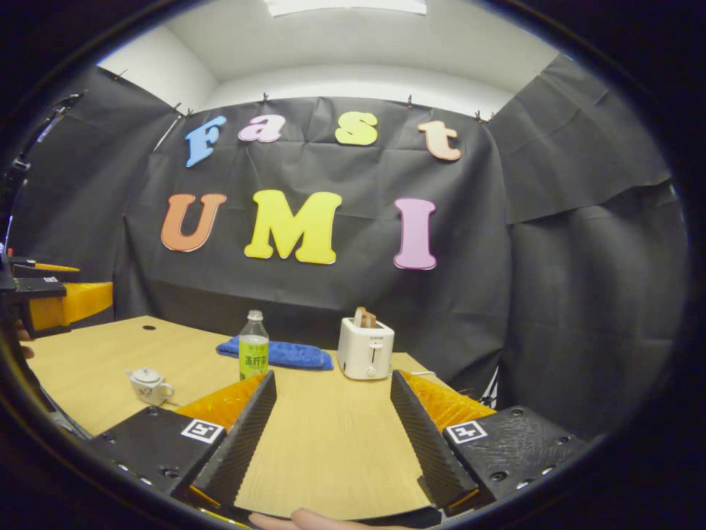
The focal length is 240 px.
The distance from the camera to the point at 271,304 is 82 centimeters.
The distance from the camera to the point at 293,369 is 61 centimeters.
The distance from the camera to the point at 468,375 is 73 centimeters.
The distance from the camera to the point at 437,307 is 82 centimeters.
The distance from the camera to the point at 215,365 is 52 centimeters.
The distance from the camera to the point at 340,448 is 27 centimeters.
